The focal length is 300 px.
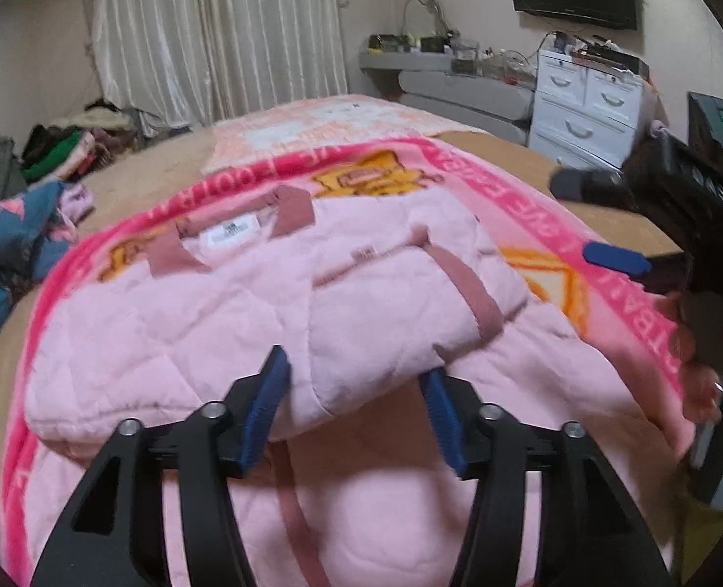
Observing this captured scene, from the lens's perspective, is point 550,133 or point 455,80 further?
point 455,80

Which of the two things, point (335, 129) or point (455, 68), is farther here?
point (455, 68)

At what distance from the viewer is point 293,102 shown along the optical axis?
133.5 cm

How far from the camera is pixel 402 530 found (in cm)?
12.9

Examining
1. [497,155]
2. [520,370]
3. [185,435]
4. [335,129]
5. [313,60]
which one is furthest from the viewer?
[313,60]

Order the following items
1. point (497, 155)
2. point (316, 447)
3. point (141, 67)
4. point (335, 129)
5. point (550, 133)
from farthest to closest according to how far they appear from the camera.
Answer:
point (141, 67) > point (550, 133) > point (335, 129) > point (497, 155) > point (316, 447)

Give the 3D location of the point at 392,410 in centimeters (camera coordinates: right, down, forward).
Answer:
(2.1, 7.8, 18.8)

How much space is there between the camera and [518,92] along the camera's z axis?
1.074m

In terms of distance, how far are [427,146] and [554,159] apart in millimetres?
965

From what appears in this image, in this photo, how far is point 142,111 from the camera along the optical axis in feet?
5.262

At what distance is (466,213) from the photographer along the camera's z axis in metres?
0.297

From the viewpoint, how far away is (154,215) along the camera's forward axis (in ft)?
1.447

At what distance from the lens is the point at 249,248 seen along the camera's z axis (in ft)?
1.107

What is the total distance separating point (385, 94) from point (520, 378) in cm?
292.3

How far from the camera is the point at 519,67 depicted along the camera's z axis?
1.068 meters

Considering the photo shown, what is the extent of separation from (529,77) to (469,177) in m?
1.229

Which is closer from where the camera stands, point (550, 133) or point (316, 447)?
point (316, 447)

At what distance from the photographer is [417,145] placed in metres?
0.539

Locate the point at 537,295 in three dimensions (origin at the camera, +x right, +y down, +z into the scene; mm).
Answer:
(184, 4, 275)

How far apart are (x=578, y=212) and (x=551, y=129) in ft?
3.319

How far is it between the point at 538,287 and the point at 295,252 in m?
0.252

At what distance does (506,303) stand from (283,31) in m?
2.732

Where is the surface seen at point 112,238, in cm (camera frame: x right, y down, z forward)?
(-46.6, -9.8, 41.1)
